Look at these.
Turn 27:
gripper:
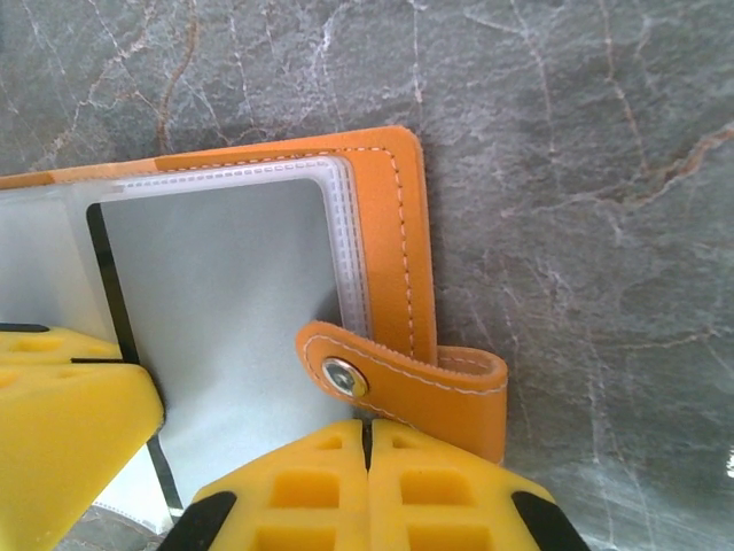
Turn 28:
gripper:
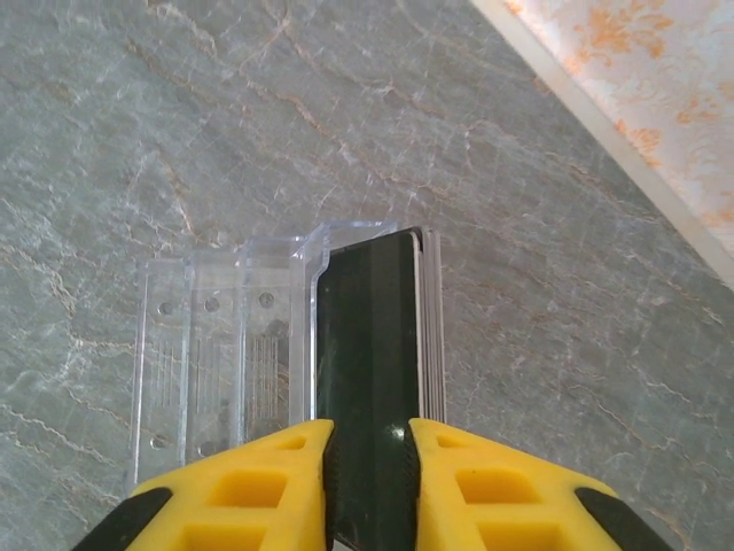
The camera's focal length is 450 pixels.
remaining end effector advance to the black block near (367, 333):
4 cm.
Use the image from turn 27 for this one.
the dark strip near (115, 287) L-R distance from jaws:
Left: 6 cm.
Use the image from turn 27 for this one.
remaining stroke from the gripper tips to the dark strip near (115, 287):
2 cm.
